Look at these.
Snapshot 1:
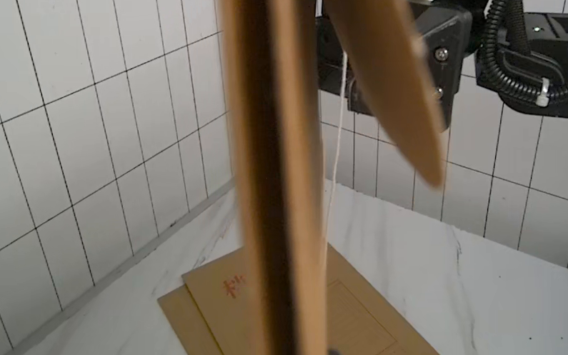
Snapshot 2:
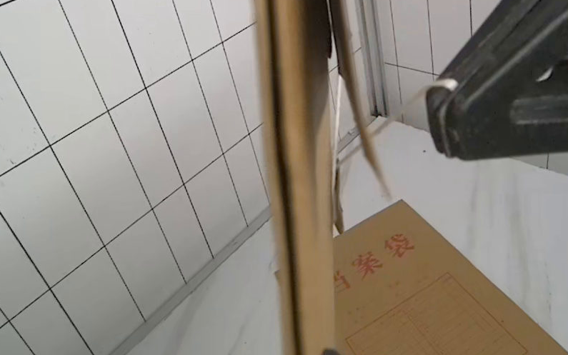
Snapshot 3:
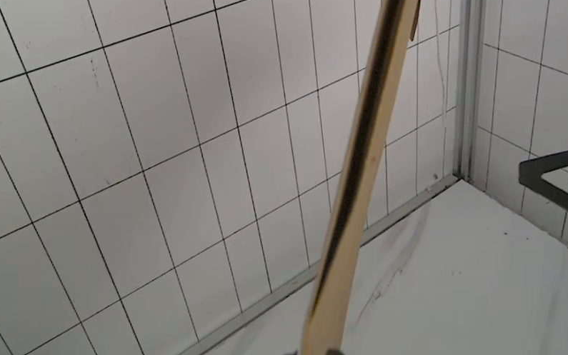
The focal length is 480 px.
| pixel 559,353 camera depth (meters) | 0.68 |
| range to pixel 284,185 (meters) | 0.75 |
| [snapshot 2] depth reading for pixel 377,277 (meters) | 0.69 |
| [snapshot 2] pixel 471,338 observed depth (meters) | 0.60 |
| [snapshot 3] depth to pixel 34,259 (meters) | 0.58 |
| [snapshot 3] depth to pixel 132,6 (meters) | 0.50 |
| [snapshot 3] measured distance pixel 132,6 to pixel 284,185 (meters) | 0.35 |
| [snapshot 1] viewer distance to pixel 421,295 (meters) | 0.75 |
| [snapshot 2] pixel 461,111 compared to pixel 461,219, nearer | pixel 461,111 |
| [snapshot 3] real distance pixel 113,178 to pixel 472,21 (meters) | 0.62 |
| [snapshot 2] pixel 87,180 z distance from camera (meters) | 0.62 |
